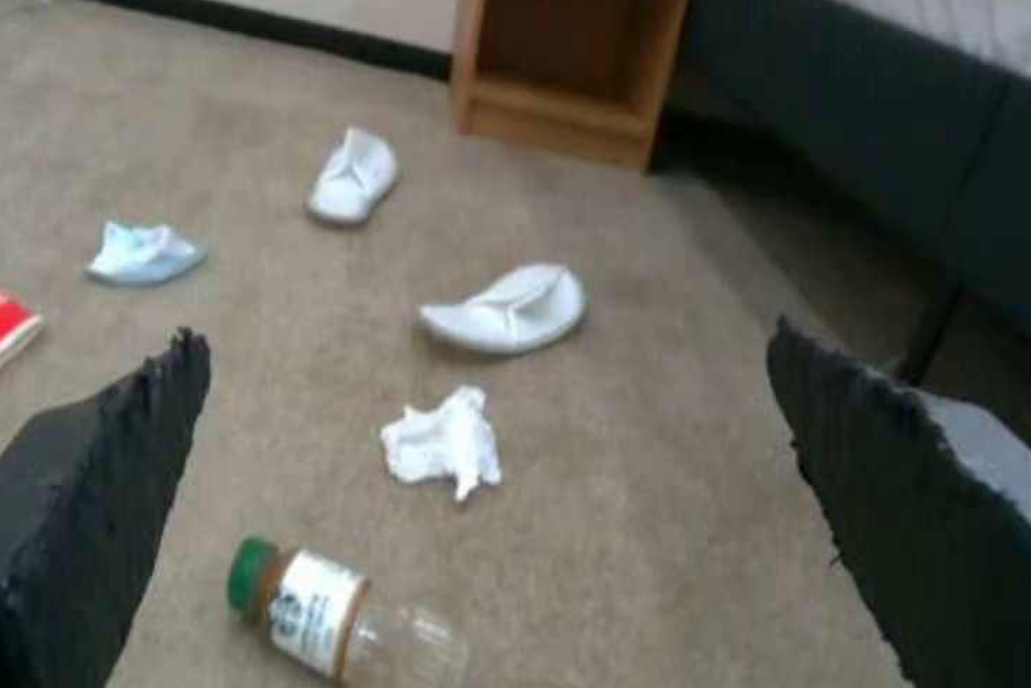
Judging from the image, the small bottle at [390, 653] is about 16.5 centimetres long.
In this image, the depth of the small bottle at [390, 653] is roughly 44.5 centimetres.
